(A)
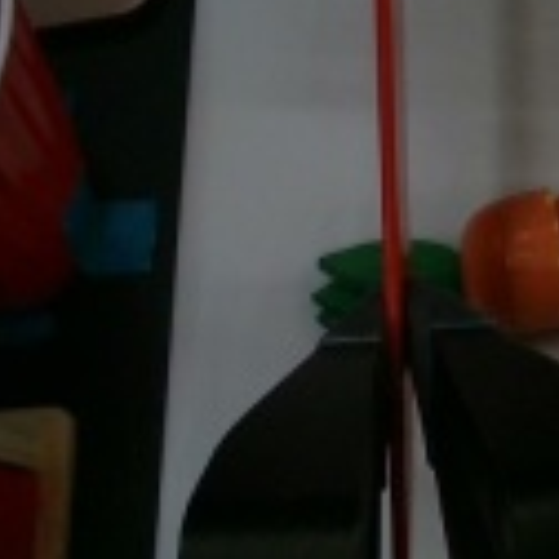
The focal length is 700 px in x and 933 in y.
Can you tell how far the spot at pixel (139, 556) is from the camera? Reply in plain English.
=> Looks like 27.6 cm.
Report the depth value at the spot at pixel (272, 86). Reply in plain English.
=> Close to 31.4 cm.
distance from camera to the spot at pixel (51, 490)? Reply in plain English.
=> It's roughly 27.4 cm from the lens.
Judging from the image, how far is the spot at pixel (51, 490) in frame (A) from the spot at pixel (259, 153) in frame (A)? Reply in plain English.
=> Around 12.7 cm, point to point.
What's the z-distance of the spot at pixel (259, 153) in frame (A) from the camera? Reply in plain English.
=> The depth is 30.7 cm.
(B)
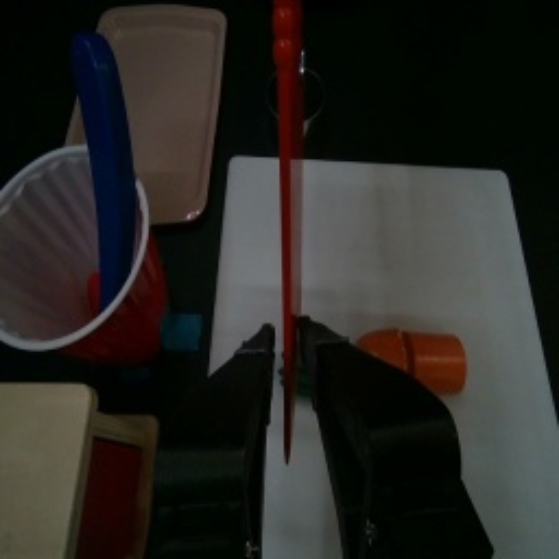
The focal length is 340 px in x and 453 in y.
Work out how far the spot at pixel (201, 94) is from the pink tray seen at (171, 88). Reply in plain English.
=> Estimated: 3.6 cm.
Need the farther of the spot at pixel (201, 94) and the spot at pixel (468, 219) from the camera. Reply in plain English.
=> The spot at pixel (201, 94) is the more distant one.
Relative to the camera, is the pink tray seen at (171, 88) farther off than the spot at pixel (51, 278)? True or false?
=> true
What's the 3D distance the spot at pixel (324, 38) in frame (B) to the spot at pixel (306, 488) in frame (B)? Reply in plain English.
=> Just about 36.1 cm.
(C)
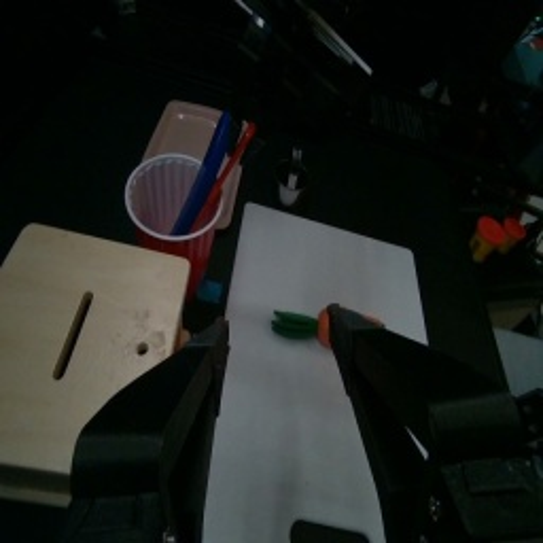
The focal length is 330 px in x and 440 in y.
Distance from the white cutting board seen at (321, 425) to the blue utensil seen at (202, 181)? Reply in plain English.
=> Roughly 23.3 cm in a straight line.
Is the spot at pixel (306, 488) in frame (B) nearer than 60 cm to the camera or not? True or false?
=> true
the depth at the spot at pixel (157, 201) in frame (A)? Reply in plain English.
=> The spot at pixel (157, 201) in frame (A) sits about 31.3 cm away.
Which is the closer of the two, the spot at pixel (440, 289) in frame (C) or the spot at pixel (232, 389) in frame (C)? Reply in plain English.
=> The spot at pixel (232, 389) in frame (C) is in front.
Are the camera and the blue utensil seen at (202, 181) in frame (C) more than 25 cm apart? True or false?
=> true
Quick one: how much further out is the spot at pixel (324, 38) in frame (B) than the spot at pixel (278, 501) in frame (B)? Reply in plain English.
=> Depth difference is 14.7 cm.
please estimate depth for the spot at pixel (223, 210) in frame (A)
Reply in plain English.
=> That's 30.4 cm.
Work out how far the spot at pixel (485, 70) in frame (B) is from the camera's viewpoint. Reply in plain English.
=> The depth is 38.0 cm.
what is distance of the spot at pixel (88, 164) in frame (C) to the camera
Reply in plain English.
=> It's about 49.1 cm away.
